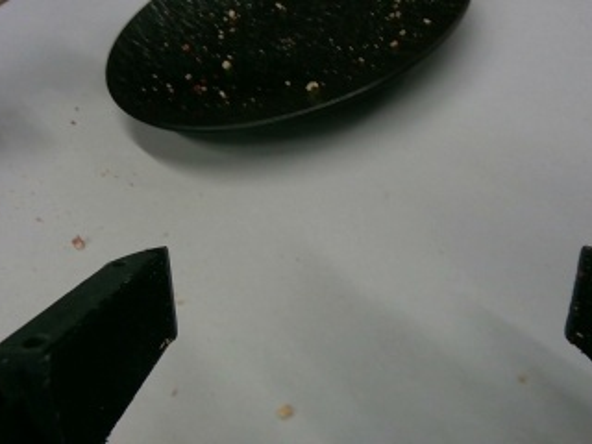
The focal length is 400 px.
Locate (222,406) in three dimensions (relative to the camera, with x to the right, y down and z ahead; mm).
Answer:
(-22, 57, 127)

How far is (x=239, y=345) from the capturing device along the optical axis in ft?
0.453

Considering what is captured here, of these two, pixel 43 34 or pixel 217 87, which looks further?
pixel 43 34

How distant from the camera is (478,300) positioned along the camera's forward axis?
123mm

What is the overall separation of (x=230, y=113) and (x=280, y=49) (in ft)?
0.215

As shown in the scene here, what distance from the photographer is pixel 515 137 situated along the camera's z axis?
157 millimetres

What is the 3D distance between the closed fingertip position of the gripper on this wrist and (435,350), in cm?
4.1

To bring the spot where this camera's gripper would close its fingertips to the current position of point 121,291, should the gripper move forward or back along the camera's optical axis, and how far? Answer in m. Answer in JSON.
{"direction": "back", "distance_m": 0.037}

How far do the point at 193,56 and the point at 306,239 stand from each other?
149 millimetres

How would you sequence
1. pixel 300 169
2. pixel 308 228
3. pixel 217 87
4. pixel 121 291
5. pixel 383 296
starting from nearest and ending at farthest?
pixel 121 291, pixel 383 296, pixel 308 228, pixel 300 169, pixel 217 87

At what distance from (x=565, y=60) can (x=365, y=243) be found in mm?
132

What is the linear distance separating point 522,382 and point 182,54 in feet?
0.783

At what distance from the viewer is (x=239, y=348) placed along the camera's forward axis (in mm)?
137

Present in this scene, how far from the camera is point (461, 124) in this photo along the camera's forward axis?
16.9cm

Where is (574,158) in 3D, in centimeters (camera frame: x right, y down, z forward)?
(10.6, -2.4, 14.3)

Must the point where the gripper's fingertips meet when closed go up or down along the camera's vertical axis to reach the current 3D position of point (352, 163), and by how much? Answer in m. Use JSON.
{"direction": "up", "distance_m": 0.032}

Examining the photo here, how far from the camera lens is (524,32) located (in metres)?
0.194

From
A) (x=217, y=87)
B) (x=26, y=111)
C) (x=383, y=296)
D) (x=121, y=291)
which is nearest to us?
(x=121, y=291)

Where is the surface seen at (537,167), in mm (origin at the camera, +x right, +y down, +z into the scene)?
(92, -21, 145)

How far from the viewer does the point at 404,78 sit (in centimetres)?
19.7

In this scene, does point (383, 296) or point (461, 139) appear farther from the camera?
point (461, 139)

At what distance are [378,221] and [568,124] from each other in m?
0.088

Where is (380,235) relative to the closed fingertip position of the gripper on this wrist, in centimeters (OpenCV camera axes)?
(1.2, -0.1, 3.6)

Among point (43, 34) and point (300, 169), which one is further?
point (43, 34)

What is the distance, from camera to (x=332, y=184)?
169mm

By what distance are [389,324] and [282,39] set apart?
0.176 metres

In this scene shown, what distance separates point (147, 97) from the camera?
21.2 centimetres
